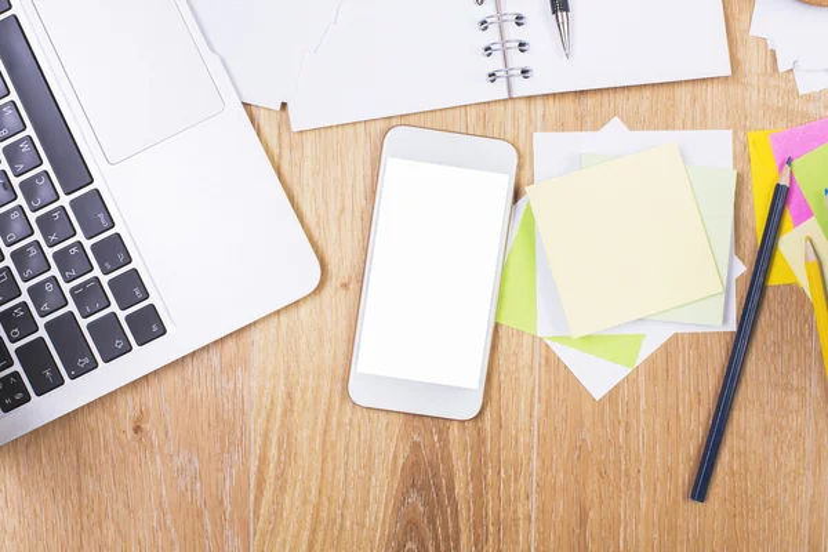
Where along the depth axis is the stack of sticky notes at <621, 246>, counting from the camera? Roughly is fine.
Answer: 53 centimetres or so.
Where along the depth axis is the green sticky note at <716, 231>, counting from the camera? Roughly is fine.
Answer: 53 centimetres or so.
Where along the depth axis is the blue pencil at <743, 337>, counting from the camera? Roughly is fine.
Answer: 53 centimetres or so.
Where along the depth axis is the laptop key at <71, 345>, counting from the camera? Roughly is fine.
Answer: 49 centimetres or so.
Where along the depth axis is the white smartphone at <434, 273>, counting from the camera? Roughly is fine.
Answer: 52 centimetres or so.
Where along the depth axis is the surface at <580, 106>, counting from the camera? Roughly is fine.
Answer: 53 centimetres or so.
